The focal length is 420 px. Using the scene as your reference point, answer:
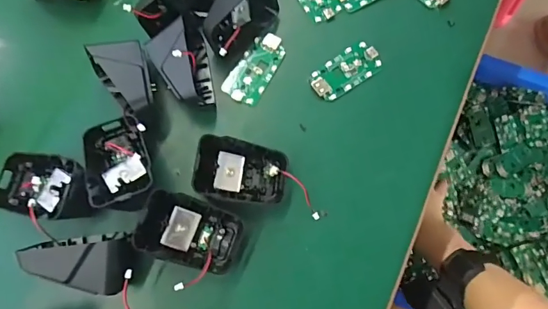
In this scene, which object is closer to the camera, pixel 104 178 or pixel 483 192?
pixel 104 178

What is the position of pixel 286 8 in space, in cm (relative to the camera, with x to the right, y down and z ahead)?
(1.2, -12.9, 36.8)

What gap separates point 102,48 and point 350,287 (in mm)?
254

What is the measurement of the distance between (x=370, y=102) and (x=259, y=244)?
0.15 m

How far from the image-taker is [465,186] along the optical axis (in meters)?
0.61

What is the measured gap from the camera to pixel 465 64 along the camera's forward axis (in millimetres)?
350

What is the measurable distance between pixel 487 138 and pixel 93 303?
1.873 ft

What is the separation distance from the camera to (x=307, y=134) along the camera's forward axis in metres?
0.34

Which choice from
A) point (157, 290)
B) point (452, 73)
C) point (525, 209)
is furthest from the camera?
point (525, 209)

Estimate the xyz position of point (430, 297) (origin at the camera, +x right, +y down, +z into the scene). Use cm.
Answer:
(16.8, 15.3, 43.3)

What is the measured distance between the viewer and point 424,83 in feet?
1.14

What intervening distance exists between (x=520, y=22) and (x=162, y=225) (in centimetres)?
125.6

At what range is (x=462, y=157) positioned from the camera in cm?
61.2

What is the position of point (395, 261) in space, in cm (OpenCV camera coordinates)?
(9.3, 8.2, 30.9)

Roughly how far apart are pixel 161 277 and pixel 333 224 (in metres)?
0.13

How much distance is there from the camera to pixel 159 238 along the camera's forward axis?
0.30 metres

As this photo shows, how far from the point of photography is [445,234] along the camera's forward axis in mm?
471

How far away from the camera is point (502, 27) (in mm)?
1189

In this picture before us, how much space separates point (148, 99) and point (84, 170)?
6.6cm

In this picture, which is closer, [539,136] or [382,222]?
[382,222]

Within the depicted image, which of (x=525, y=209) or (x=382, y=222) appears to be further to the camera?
(x=525, y=209)

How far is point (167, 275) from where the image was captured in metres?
0.31

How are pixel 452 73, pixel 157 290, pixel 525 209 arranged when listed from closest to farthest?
pixel 157 290, pixel 452 73, pixel 525 209
